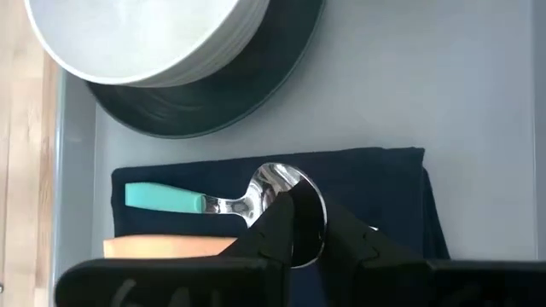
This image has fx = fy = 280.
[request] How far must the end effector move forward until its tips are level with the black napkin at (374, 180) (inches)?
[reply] 2.2 in
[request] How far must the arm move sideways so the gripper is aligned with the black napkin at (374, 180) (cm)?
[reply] right: 5.0 cm
